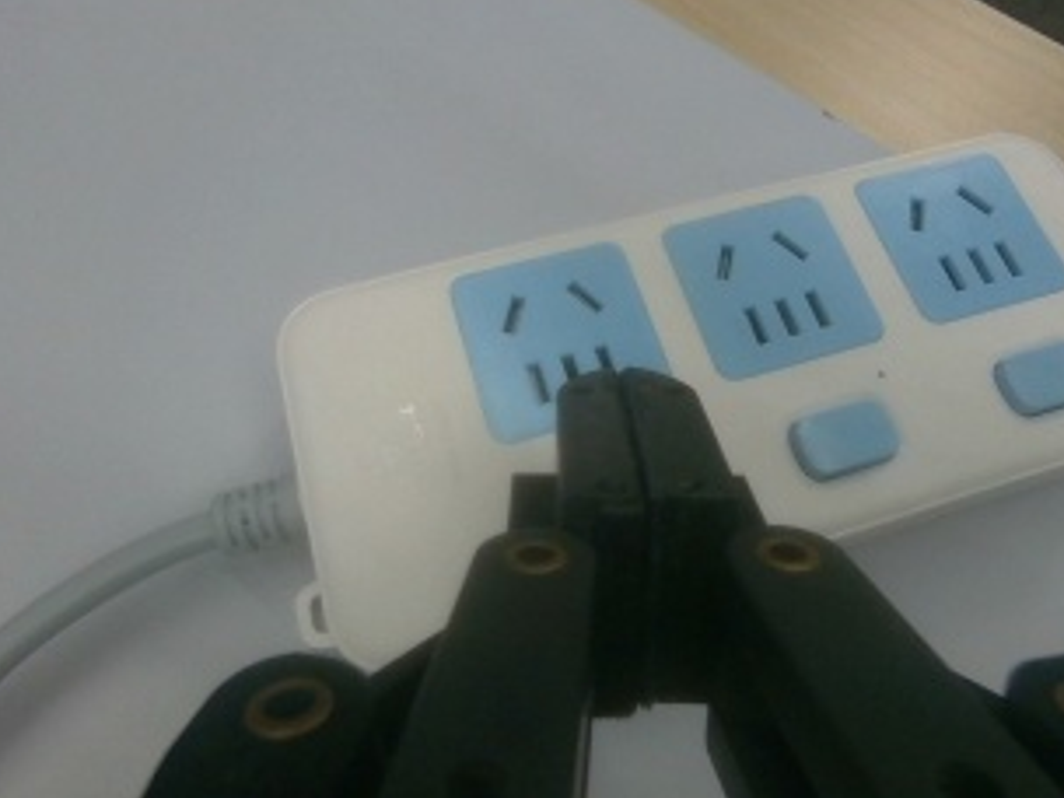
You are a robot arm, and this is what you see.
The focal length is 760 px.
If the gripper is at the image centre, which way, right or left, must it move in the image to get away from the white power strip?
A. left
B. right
A
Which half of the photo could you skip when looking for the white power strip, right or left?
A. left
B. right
A
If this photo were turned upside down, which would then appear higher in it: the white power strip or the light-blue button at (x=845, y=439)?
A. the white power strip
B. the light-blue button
B
